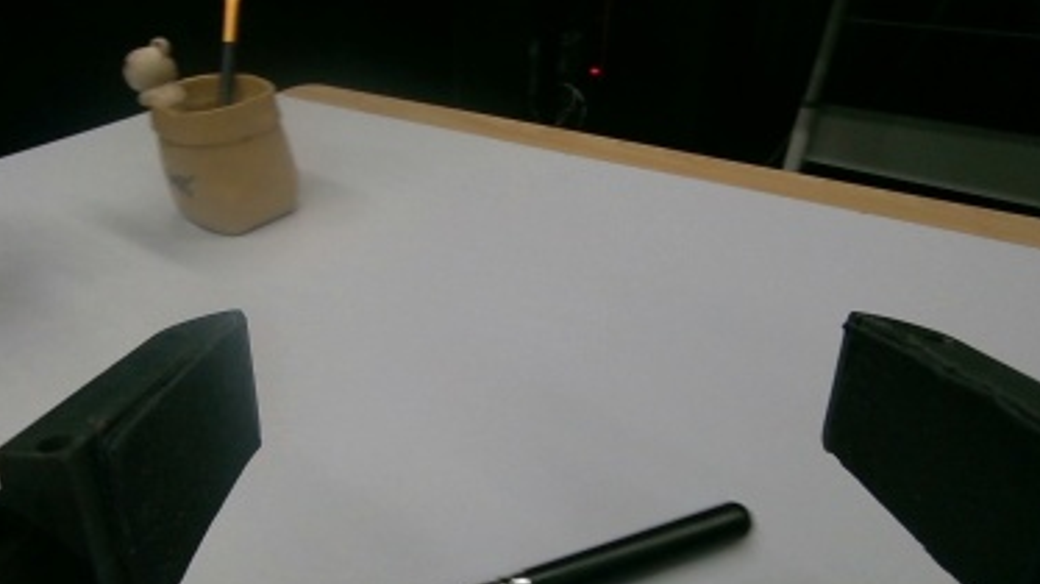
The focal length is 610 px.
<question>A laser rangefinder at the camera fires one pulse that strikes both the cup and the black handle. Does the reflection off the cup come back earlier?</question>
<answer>No</answer>
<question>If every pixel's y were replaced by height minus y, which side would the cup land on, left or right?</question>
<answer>Left</answer>
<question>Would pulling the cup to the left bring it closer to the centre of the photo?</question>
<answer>No</answer>
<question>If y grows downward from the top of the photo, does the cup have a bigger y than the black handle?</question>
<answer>No</answer>
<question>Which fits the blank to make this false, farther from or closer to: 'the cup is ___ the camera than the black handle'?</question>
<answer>Closer to</answer>
